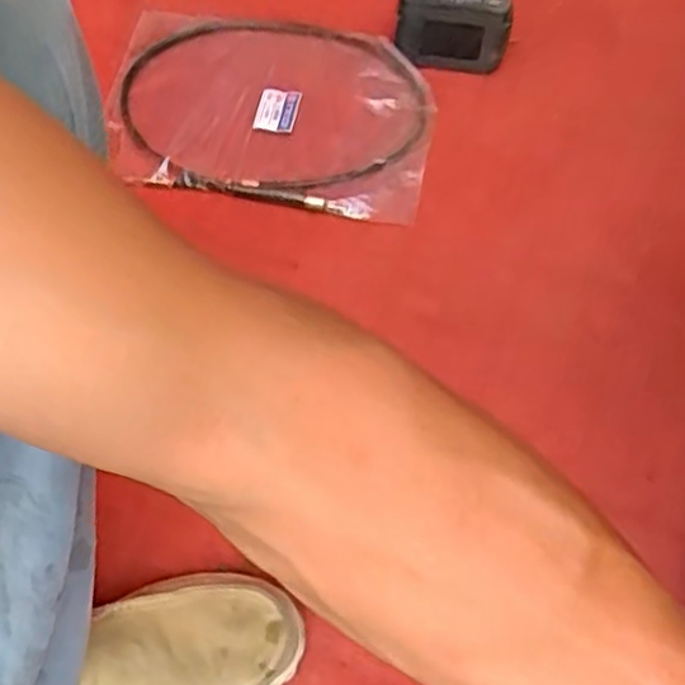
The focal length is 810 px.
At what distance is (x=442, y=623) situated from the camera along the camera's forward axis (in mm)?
255

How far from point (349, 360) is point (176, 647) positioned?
14.43 inches

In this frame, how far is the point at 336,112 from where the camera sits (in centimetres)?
86.1

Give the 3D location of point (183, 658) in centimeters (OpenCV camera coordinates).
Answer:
(-10.7, 21.4, 52.8)

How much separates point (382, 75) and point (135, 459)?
72.4 centimetres

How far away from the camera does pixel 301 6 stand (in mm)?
1065

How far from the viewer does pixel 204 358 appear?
22.9cm

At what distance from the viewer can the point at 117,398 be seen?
20.8cm

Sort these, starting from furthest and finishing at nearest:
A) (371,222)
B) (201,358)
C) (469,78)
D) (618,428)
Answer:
(469,78) → (371,222) → (618,428) → (201,358)

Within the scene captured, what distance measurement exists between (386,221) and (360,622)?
0.564 meters

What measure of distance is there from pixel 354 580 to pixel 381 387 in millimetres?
63

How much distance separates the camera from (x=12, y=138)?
0.210 metres

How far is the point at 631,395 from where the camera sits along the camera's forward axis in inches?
28.18

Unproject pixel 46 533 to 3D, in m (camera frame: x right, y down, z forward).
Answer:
(-0.139, 0.090, 0.367)

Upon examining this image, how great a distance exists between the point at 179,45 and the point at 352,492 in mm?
787

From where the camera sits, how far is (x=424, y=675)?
26.7 cm

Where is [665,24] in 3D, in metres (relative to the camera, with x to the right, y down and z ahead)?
(0.316, -0.312, 0.848)

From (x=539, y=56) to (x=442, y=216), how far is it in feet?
0.772

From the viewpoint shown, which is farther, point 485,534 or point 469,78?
point 469,78

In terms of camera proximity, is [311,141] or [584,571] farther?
[311,141]

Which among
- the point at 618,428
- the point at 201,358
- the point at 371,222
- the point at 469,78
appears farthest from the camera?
the point at 469,78

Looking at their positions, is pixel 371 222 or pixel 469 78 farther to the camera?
pixel 469 78

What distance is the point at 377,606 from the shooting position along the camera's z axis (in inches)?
10.11
